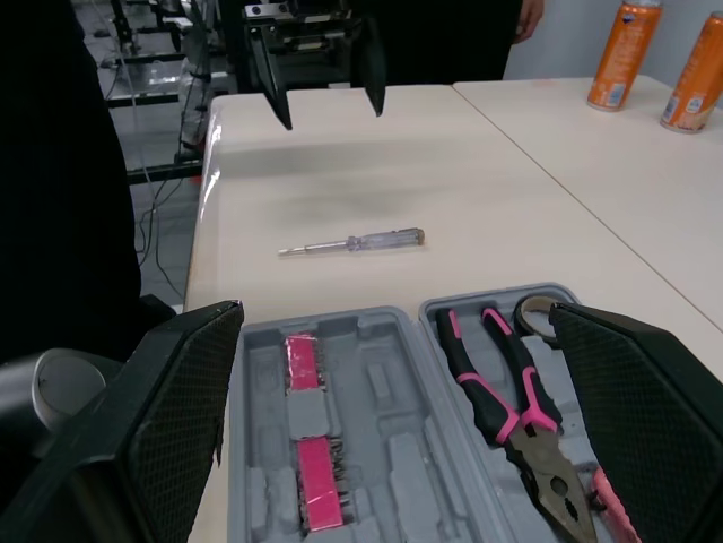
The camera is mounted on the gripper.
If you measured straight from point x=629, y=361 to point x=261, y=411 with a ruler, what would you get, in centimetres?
22.6 centimetres
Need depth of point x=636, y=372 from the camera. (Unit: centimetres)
7.2 centimetres
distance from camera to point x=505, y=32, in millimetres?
938 millimetres
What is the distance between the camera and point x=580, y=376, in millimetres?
90 millimetres
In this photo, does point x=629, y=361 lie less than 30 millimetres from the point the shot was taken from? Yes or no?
no
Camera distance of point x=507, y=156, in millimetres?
537 millimetres
